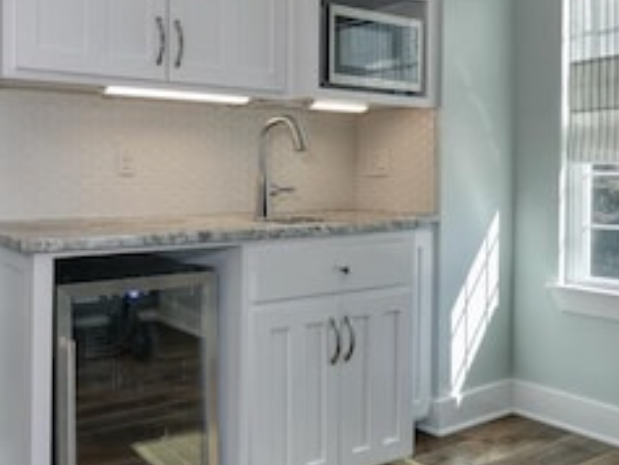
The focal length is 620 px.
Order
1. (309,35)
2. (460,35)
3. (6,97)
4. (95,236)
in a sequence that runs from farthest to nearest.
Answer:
(460,35) > (309,35) > (6,97) > (95,236)

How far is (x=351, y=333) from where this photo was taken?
235 centimetres

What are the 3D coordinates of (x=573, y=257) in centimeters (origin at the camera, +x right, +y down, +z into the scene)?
(111, 9, 335)

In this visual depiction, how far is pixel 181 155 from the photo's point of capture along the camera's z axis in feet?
8.14

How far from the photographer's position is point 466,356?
10.6ft

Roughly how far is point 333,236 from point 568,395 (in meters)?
1.63

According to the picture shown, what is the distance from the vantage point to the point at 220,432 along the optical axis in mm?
2081

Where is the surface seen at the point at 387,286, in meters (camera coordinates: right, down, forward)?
(0.24, 0.18, 2.48)

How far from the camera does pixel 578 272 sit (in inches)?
132

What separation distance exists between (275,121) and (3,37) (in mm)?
1117

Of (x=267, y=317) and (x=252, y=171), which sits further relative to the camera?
(x=252, y=171)

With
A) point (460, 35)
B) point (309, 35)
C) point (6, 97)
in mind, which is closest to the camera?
point (6, 97)

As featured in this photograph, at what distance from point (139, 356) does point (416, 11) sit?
193 centimetres

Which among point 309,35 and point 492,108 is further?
point 492,108

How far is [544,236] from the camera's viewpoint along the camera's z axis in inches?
132

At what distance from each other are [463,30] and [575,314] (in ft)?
4.51

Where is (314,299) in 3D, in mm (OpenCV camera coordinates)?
(-17, 217, 2218)

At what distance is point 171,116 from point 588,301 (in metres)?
2.01

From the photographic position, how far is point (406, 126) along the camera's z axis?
3064 mm

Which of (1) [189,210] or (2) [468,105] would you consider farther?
(2) [468,105]

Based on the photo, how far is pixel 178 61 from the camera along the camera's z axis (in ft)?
6.62

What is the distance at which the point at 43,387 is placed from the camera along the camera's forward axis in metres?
1.59

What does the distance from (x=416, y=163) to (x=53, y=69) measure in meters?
1.79
